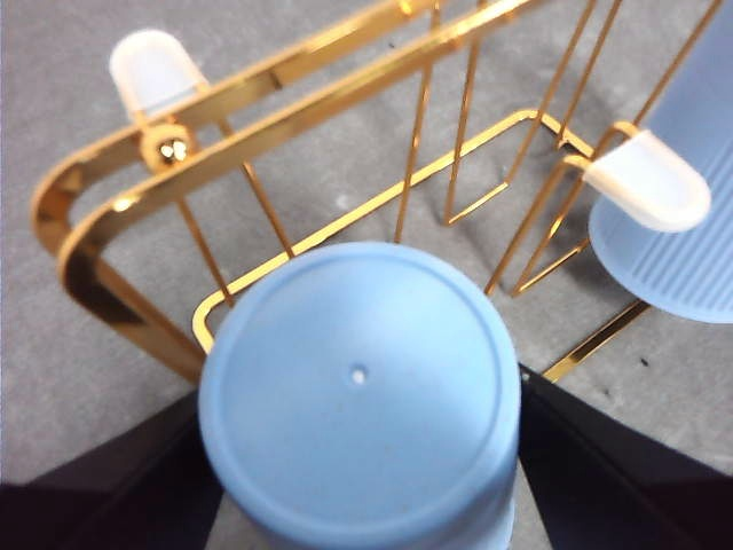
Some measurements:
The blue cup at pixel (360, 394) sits 0.09m from the camera.
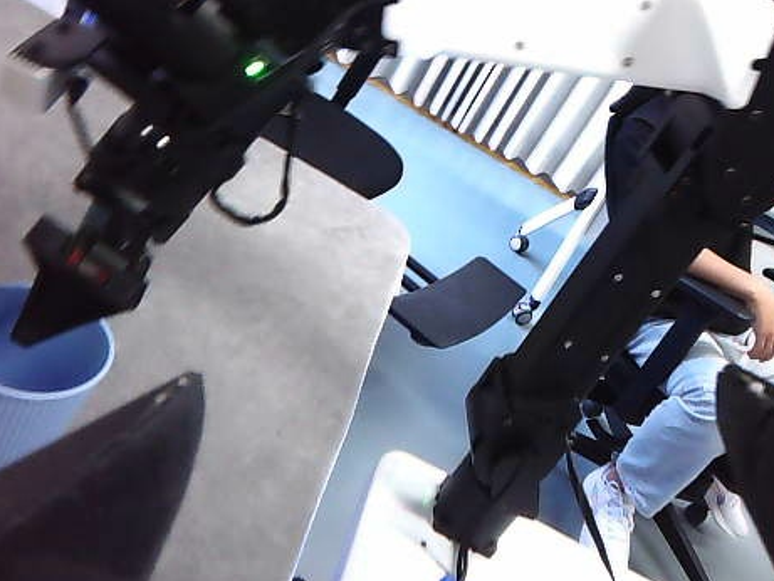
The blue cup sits 0.39m from the camera.
